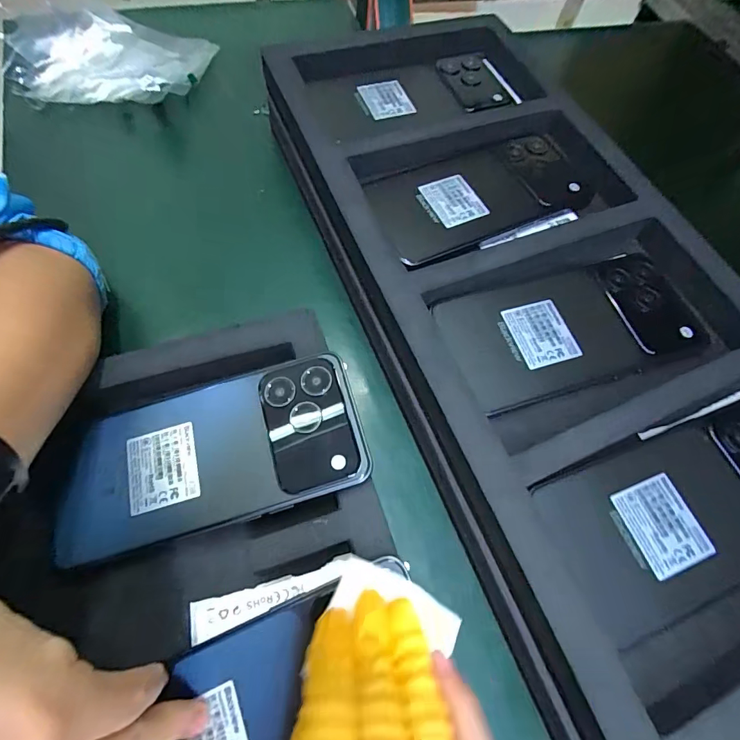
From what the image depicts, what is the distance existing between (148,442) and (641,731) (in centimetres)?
25.1

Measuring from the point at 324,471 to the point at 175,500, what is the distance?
0.077m

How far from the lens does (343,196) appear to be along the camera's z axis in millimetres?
264

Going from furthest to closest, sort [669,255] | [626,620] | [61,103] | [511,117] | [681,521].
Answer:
[61,103], [511,117], [669,255], [681,521], [626,620]

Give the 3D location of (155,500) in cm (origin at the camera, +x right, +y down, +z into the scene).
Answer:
(-10.8, 6.6, 20.7)

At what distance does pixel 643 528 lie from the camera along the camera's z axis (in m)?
0.200

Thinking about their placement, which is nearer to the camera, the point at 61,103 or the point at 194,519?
the point at 194,519

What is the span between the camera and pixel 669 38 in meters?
0.539

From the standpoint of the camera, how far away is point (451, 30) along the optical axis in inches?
13.75

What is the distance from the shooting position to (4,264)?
19.6 centimetres

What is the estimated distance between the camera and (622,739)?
156 millimetres

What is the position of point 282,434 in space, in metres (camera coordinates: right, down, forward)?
(-0.046, 0.034, 0.214)

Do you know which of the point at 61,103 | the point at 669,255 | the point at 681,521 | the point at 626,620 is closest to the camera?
the point at 626,620

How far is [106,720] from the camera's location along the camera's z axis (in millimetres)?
123

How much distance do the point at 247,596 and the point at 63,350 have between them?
0.154 meters

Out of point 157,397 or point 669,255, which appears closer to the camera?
point 157,397

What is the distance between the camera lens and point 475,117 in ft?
1.021

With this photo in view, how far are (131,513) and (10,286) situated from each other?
0.122m

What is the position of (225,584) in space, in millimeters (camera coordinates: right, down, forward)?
(-73, 109, 208)

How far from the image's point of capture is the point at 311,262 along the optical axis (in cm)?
53.8

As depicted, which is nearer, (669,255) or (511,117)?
(669,255)

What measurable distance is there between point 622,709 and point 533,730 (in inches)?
2.43

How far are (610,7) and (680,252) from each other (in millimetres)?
562
